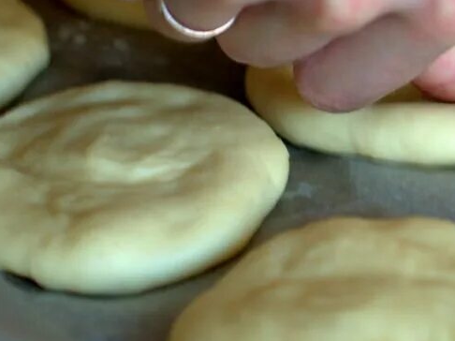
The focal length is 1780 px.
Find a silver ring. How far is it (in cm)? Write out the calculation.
Location: (184, 27)
Edge pixels: (156, 4), (217, 36)
Size in the image = sqrt((217 - 156)**2 + (36 - 4)**2) = 69 px
Actual size ~ 1.4 cm
Distance = focal length * actual size / size in the image = 1780 * 1.4 / 69 = 36.1 cm
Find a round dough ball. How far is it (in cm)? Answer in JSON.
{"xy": [373, 310], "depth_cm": 36.4}
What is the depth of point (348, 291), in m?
0.370
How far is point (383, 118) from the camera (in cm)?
43.0
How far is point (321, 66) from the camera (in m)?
0.367
